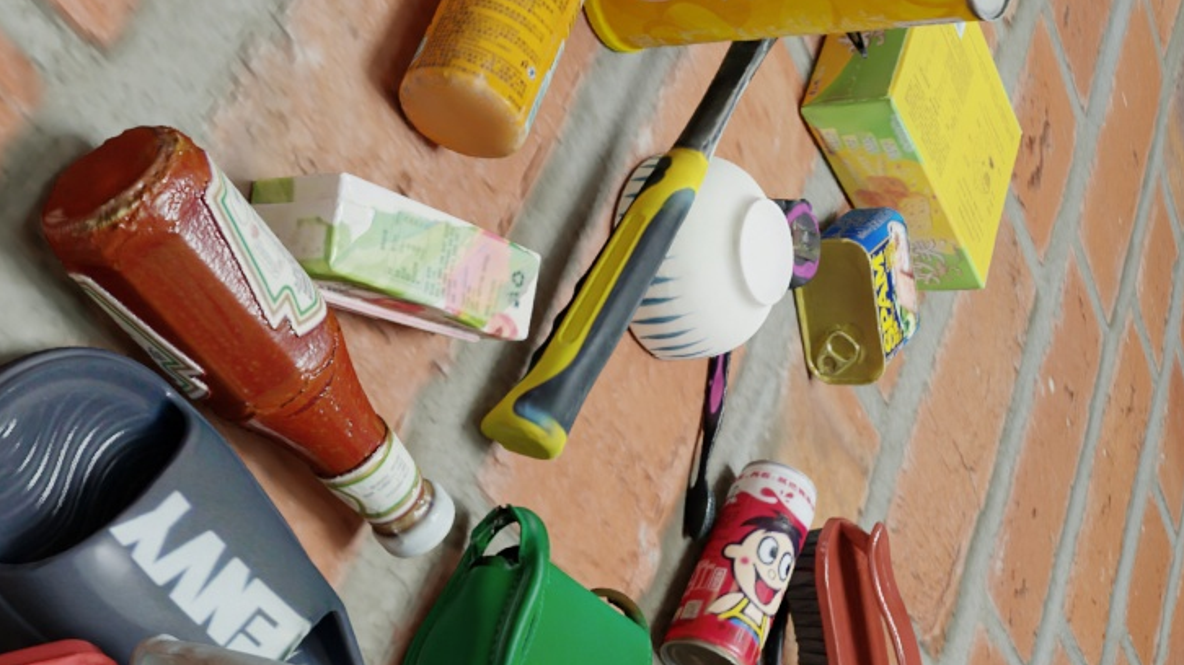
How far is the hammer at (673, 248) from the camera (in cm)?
76.2
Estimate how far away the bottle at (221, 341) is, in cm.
56.0
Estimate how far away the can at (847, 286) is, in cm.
100.5
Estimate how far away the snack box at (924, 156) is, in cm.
107.3
